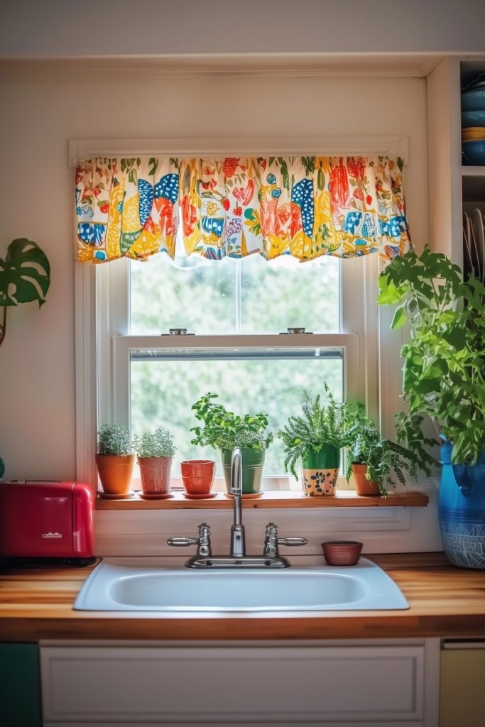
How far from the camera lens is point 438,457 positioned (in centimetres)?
279

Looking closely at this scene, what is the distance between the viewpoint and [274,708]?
6.80 ft

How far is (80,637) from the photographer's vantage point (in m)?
2.06

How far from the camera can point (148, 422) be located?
2832 mm

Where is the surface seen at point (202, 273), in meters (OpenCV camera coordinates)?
(-0.15, -0.33, 2.84)

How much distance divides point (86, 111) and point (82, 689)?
1881mm

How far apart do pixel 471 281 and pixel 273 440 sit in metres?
0.94

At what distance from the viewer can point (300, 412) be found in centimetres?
284

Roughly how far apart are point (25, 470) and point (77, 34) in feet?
4.80

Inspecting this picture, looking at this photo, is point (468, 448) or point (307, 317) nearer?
point (468, 448)

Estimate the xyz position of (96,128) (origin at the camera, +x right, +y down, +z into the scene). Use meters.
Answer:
(-0.51, -0.82, 2.74)

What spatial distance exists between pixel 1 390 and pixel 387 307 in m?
1.40

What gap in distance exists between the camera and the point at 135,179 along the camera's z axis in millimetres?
2715

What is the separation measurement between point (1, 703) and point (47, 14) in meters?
2.05

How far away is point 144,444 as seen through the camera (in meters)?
2.71

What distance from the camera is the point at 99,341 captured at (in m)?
2.79

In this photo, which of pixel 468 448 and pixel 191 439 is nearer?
pixel 468 448

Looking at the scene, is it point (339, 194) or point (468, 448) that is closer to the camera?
point (468, 448)

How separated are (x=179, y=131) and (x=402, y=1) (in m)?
0.85

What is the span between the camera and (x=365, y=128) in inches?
109

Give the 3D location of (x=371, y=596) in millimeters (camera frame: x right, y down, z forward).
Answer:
(367, 662, 2213)
